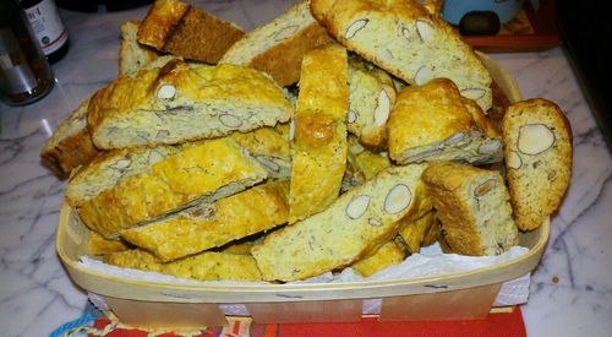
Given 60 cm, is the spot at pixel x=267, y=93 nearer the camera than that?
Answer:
yes
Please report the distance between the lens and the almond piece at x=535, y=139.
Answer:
about 44.6 cm
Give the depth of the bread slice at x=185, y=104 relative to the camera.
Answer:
about 42.5 cm
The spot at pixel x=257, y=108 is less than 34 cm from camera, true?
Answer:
no
